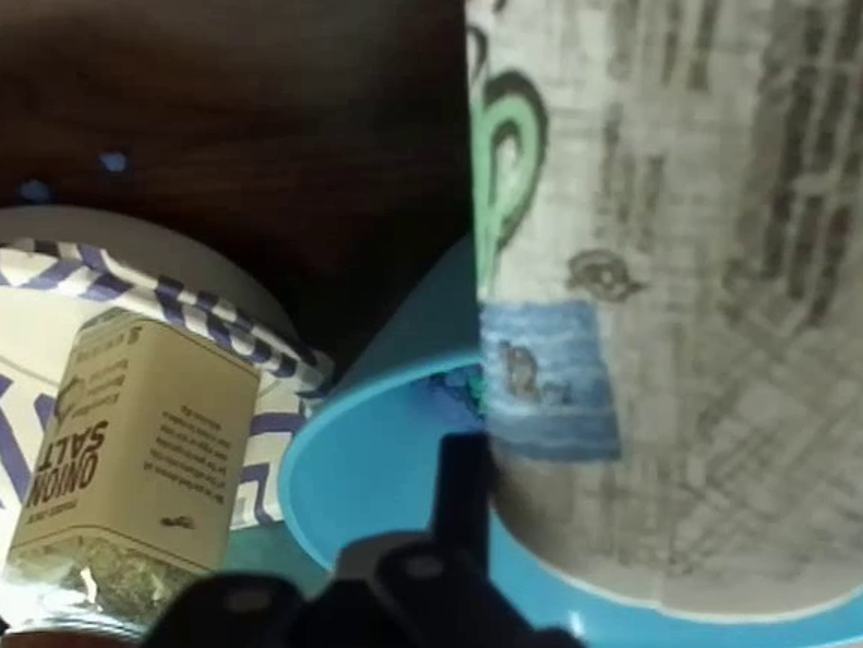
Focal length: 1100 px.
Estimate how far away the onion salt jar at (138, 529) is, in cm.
27.9
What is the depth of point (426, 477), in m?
0.318
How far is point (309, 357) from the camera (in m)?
0.265
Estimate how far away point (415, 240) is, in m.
0.280
